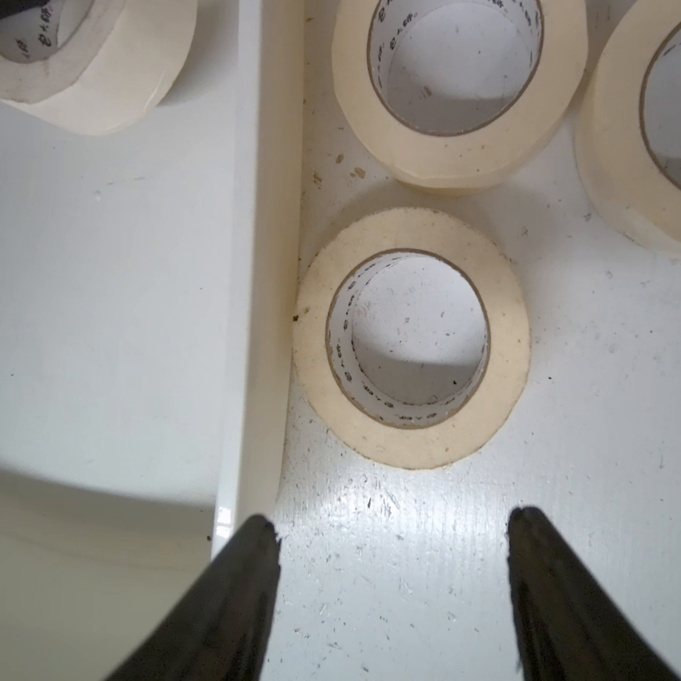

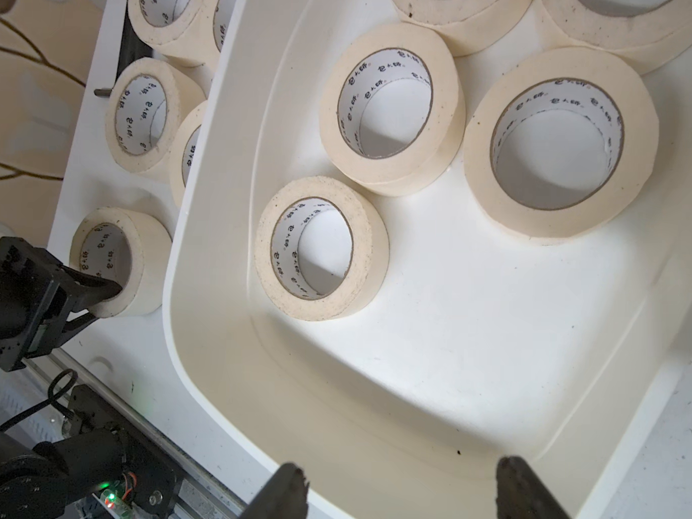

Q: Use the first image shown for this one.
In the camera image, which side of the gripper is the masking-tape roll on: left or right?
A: right
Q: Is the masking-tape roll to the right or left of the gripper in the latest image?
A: right
